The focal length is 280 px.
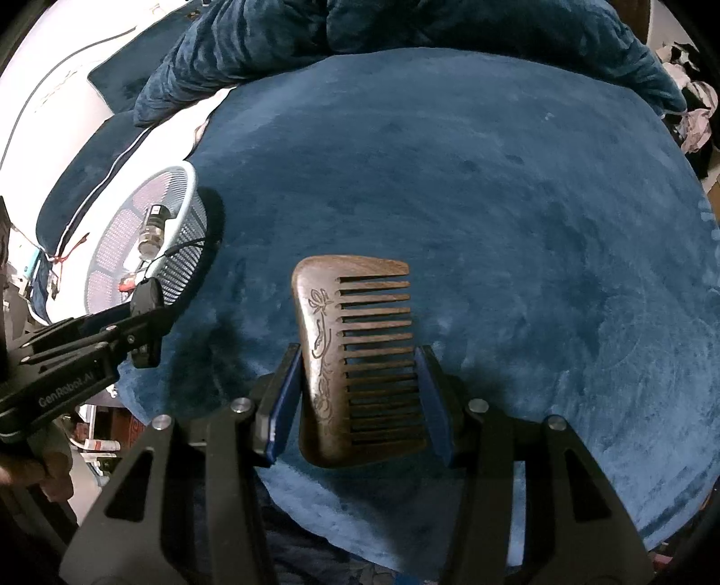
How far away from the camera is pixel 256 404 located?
3.08 inches

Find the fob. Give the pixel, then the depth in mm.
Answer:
(146,293), 154 mm

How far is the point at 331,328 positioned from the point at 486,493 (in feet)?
0.284

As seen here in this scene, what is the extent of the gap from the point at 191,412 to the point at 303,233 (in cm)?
22.2

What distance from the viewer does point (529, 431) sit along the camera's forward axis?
0.065 metres

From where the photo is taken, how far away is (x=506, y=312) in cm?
19.4

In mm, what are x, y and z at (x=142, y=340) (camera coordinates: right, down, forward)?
(-128, 32, 128)

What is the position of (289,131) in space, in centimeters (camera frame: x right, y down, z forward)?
(-10.4, -24.4, 37.5)

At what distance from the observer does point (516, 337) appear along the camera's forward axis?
0.184 m

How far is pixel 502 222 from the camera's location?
0.738 feet

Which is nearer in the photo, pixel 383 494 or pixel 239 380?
pixel 383 494

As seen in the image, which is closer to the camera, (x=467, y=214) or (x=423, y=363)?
(x=423, y=363)

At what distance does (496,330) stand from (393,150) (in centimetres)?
23.1

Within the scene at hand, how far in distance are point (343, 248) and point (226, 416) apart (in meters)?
0.203

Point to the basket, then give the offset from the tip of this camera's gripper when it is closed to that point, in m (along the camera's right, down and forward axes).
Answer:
[189,179], offset (-0.196, -0.163, 0.134)

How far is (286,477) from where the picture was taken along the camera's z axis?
18.3 centimetres

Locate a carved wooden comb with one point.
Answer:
[360, 360]

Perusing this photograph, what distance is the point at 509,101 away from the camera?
29.9cm

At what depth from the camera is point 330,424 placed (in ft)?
0.337

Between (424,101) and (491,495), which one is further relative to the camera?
(424,101)
